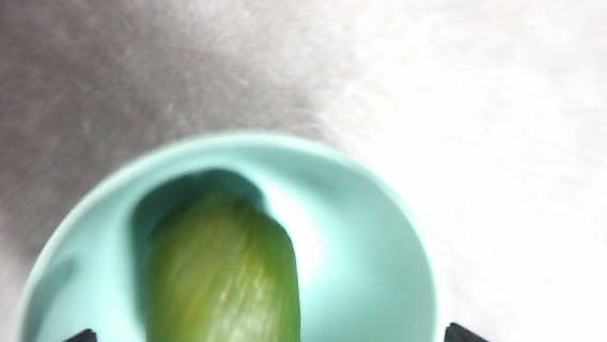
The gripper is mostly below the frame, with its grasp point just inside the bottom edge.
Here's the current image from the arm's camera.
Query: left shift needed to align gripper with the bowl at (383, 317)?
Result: no
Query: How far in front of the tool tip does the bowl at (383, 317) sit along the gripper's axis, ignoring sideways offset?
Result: about 4.1 centimetres
